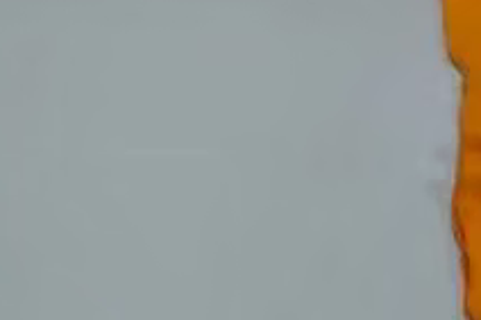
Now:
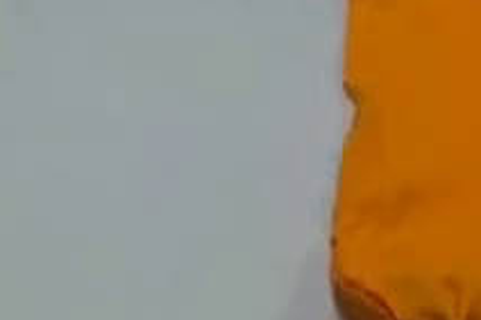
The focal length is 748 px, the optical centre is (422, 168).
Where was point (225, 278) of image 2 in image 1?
[313, 271]
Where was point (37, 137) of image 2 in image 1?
[142, 138]
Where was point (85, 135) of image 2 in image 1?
[184, 136]
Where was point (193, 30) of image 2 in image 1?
[279, 36]
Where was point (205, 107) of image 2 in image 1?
[291, 110]
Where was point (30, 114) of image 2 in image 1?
[135, 117]
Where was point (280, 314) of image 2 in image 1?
[364, 306]
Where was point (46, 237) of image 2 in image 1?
[153, 230]
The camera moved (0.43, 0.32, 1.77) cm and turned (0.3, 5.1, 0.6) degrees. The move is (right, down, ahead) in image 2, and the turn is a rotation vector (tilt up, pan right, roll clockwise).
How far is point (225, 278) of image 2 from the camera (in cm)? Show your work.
Match in image 1: (313, 271)
Lens distortion: small
Without the rotation = (313, 271) rotated by (-0.3, -5.1, -0.6) degrees = (245, 278)
Disparity in x = 245 - 225 = 20 px
Pixels from centre = 245 - 422 = -177 px
Depth = (focal length × move right - pixels from centre × move ahead) / disparity = (748 × 0.43 - (-177) × 1.77) / 20 = (321.64 - (-313.29)) / 20 = 634.93 / 20 = 31.7 cm
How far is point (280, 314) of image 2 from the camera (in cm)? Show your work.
Match in image 1: (364, 306)
Lens distortion: small
Without the rotation = (364, 306) rotated by (-0.3, -5.1, -0.6) degrees = (298, 313)
Disparity in x = 298 - 280 = 18 px
Pixels from centre = 298 - 422 = -124 px
Depth = (focal length × move right - pixels from centre × move ahead) / disparity = (748 × 0.43 - (-124) × 1.77) / 18 = (321.64 - (-219.48)) / 18 = 541.12 / 18 = 30.1 cm
